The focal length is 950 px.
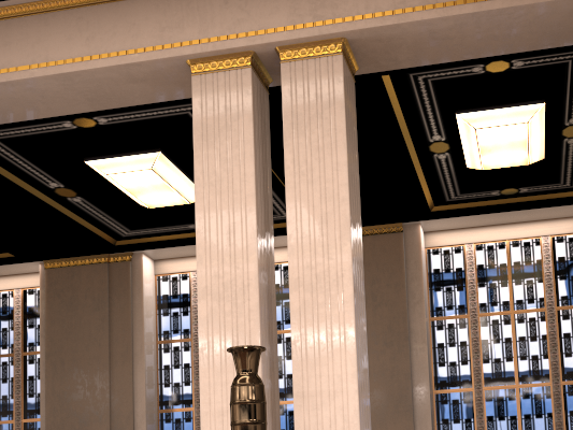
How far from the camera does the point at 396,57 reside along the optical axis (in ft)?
36.9

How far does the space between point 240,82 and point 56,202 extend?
20.0 ft

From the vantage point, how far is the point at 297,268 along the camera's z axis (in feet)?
33.5

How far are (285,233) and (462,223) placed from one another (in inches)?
126

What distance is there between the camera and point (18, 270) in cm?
1925

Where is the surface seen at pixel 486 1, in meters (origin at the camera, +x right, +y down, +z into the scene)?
(2.09, -2.18, 10.35)

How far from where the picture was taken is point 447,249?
57.1 feet

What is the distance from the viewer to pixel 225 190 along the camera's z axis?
10.7 m

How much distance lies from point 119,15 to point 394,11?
314 cm

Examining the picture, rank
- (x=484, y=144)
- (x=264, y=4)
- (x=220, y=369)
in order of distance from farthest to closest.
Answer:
(x=484, y=144), (x=264, y=4), (x=220, y=369)

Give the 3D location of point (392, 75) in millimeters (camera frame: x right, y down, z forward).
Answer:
(1306, -1660, 12027)

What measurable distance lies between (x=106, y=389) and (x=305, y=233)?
869 centimetres

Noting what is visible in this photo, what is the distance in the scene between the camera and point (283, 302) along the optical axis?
17909 mm

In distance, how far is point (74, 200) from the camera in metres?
16.0

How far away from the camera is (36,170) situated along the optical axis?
1468 centimetres

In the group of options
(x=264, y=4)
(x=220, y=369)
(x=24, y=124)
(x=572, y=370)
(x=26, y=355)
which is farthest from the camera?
(x=26, y=355)

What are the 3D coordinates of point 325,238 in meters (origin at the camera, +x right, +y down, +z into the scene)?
(0.41, 0.25, 10.22)

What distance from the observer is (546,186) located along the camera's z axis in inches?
626

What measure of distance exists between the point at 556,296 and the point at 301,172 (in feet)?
25.8

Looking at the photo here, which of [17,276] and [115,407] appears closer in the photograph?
[115,407]

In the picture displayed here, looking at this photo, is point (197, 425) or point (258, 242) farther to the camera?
point (197, 425)

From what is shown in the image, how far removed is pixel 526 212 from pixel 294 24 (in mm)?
7358

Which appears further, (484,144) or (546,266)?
(546,266)
